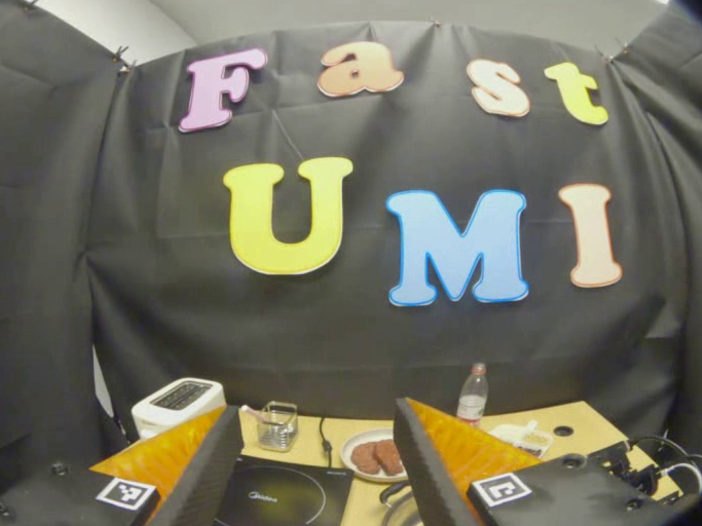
Is the gap between the camera and pixel 171,347 smaller than 36 centimeters? Answer yes or no.
Answer:
no
Estimate the camera's range to pixel 305,234. No need to be exact.
Answer:
85 centimeters
Which one's nearer, pixel 64,89 or pixel 152,81?
Answer:
pixel 64,89
Give me the depth of pixel 273,40. No need to be exact.
Answer:
95 centimeters
Give the depth of pixel 457,81 relative to the camera. No need to be exact.
Answer:
83 centimeters
i need the depth for pixel 197,107
No need to be exact.
Answer:
95 centimeters
